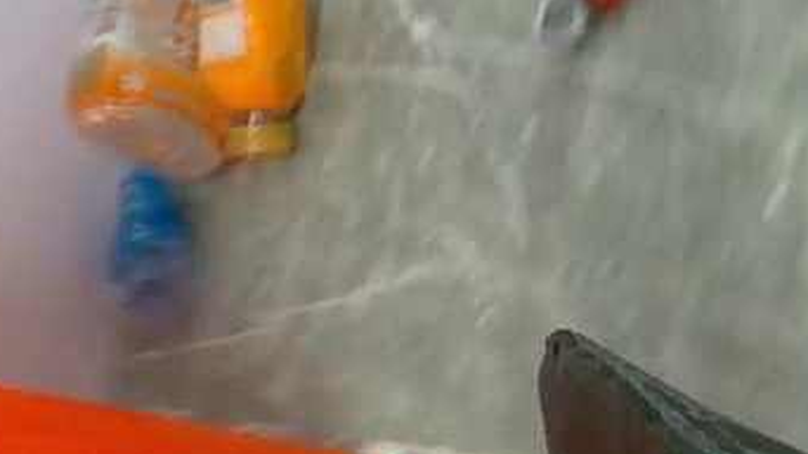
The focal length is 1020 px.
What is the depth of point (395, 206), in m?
0.56
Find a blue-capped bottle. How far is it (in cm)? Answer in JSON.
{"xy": [157, 263], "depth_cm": 68.6}
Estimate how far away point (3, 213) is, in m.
0.70
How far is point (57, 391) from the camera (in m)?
0.72
